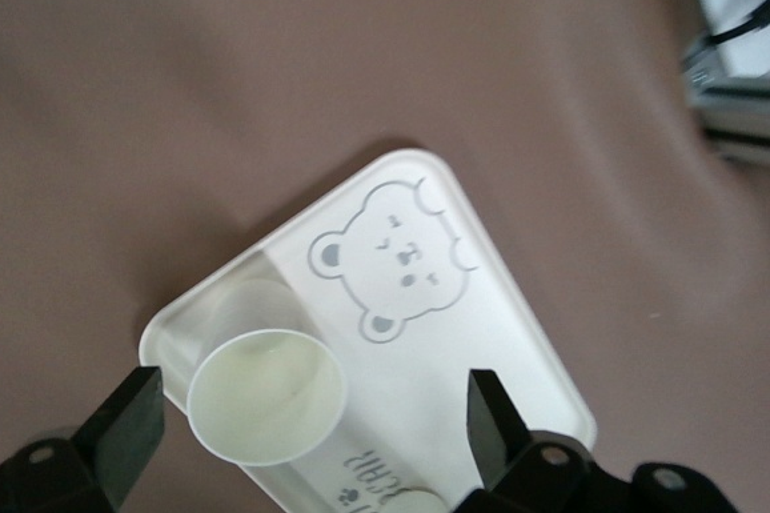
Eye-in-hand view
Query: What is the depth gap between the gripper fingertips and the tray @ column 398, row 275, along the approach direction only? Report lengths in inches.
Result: Still 6.8 in.
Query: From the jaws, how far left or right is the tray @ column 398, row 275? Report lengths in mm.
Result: 43 mm to the right to line up with the tray @ column 398, row 275.
